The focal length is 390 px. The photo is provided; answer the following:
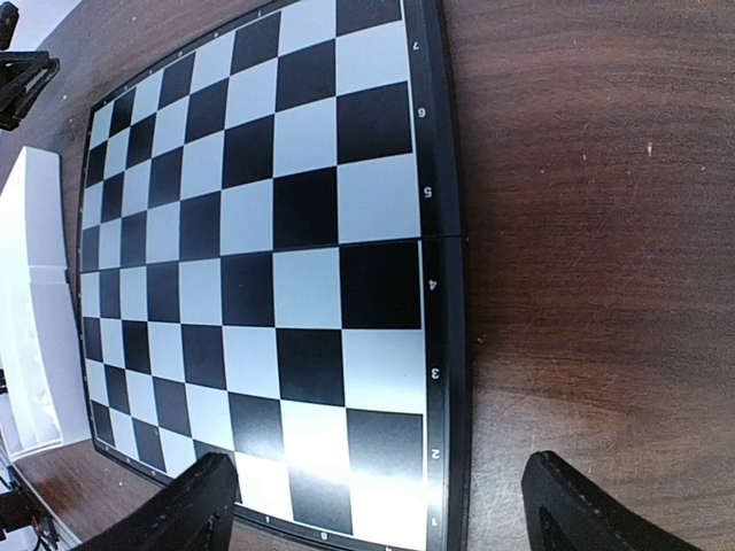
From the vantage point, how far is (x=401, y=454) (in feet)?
0.45

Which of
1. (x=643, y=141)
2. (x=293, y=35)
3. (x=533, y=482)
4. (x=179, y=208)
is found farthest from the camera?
(x=179, y=208)

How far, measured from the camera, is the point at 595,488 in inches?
2.65

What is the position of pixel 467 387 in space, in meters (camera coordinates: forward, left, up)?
(0.136, -0.035, -0.042)

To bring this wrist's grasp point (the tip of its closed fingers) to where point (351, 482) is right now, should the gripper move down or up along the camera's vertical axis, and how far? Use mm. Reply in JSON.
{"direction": "down", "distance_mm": 33}

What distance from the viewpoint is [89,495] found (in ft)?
0.91

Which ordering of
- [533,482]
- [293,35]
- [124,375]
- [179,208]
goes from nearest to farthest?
[533,482] → [293,35] → [179,208] → [124,375]

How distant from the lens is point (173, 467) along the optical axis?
0.624 feet

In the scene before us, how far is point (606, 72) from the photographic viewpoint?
0.407ft

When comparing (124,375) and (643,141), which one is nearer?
(643,141)

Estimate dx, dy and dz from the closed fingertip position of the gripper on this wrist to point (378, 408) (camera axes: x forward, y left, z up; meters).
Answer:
(0.050, 0.000, 0.003)

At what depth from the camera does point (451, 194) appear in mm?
134

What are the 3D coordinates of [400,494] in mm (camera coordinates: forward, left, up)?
(138, -11, -88)

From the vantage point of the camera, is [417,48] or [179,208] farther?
[179,208]

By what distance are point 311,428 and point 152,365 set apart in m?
0.11

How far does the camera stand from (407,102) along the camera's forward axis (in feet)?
0.46

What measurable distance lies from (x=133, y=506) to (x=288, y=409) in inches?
8.97

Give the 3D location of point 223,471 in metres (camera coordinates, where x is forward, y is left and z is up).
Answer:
(0.089, 0.040, -0.053)

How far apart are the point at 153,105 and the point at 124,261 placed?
0.329 feet

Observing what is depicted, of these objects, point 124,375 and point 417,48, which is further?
point 124,375

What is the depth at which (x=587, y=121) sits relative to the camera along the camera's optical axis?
12.8 cm

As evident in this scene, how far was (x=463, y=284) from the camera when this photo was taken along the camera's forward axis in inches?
5.28

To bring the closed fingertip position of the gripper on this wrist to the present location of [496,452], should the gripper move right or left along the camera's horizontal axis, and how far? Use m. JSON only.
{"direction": "right", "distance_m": 0.048}

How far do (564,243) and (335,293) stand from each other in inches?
3.50

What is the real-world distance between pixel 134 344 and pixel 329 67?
18.9 centimetres

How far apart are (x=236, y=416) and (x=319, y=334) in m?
0.06

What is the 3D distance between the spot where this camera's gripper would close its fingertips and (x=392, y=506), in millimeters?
63
